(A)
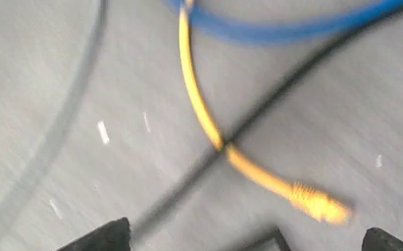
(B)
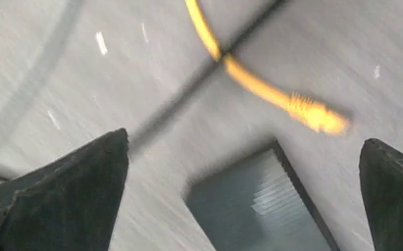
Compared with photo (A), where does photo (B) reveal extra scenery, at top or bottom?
bottom

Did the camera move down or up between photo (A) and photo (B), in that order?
down

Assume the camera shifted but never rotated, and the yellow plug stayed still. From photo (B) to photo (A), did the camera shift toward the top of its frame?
yes

